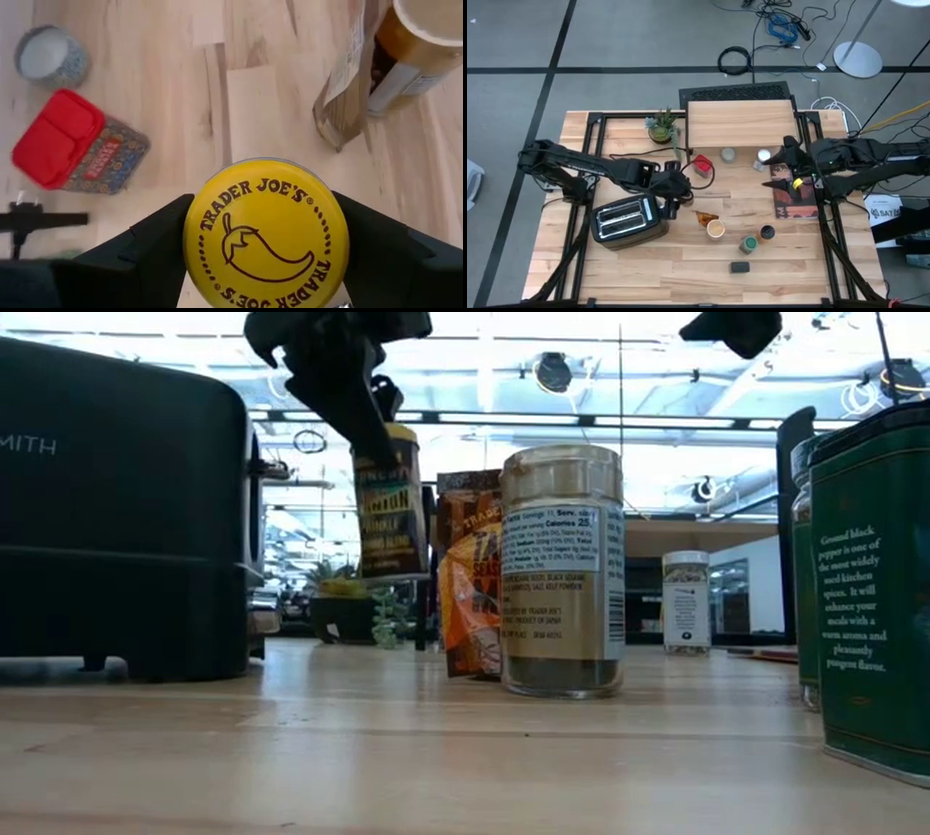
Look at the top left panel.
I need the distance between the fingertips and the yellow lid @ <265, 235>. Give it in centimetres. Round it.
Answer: 3
